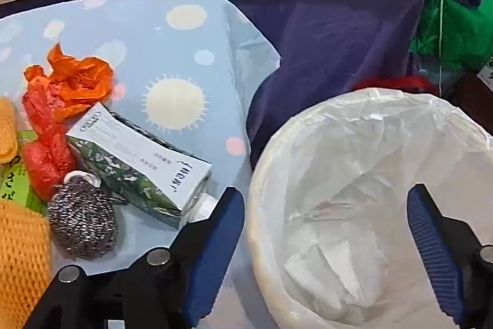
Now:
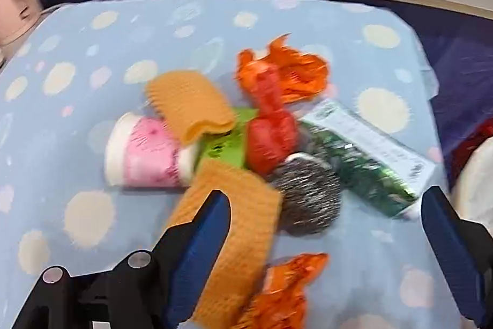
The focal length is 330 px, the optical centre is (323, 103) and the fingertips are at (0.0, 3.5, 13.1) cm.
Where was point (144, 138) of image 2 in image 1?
out of view
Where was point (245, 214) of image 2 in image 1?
[15, 247]
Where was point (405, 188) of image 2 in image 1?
[165, 198]
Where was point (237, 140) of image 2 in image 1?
[23, 167]
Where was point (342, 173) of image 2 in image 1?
[114, 187]
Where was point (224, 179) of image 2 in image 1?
out of view
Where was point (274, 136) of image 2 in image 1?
[46, 157]
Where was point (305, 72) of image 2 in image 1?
[87, 78]
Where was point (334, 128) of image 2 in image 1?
[94, 139]
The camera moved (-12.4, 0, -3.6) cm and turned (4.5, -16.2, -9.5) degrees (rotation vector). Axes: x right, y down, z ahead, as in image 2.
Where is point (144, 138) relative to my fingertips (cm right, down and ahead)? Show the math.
Match in image 1: out of view, so can't triangulate
Depth ≈ 26.4 cm
Right of the camera ≈ -16.1 cm
Down from the camera ≈ 3.1 cm
From the fingertips = (right, down, depth) - fingertips = (-16.1, 3.1, 26.4) - (0.0, 3.5, 13.1) = (-16.1, -0.4, 13.3) cm
If I closed now, would that point be between the fingertips? no
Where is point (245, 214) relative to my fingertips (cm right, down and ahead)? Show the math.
Match in image 1: (15, 247)
Lens distortion: too large to triangulate
Depth ≈ 21.6 cm
Right of the camera ≈ -5.4 cm
Down from the camera ≈ 7.7 cm
From the fingertips = (right, down, depth) - fingertips = (-5.4, 7.7, 21.6) - (0.0, 3.5, 13.1) = (-5.4, 4.2, 8.5) cm
If I closed now, would that point be between the fingertips? no
